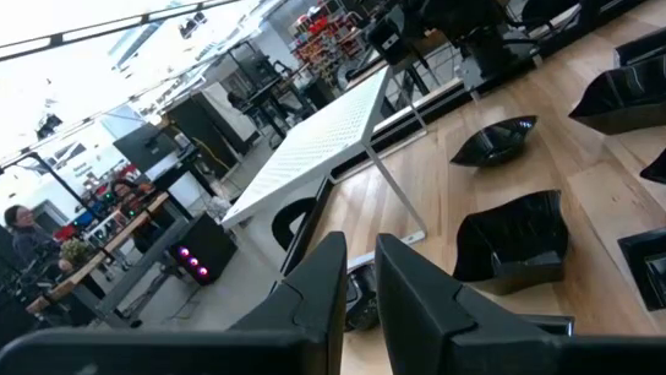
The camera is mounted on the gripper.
Guess how far the spot at (345, 206) is from the lens. Give it in meters. Answer: 0.68 m
What's nearer the camera in this picture, the spot at (205, 179) or the spot at (72, 283)? Answer: The spot at (72, 283)
depth of the spot at (209, 142)
Give it in meters. Answer: 4.51 m
Which has the lower depth value, the spot at (121, 53) or the spot at (560, 155)? Answer: The spot at (560, 155)
Measure the spot at (121, 53) to the spot at (72, 283), straight line. Give it in meters. Answer: 2.59 m
